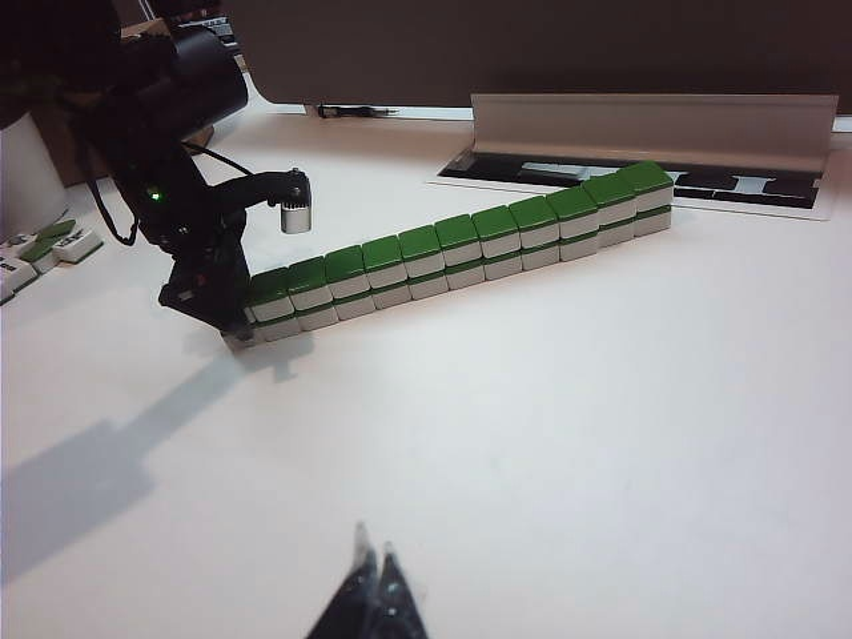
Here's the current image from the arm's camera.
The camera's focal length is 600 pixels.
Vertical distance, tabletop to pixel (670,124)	29 mm
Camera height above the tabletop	310 mm
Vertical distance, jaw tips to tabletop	224 mm
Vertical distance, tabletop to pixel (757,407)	0 mm
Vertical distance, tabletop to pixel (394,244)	45 mm
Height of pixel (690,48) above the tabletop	91 mm
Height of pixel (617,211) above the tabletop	32 mm
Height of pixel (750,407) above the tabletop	0 mm
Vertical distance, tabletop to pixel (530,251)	18 mm
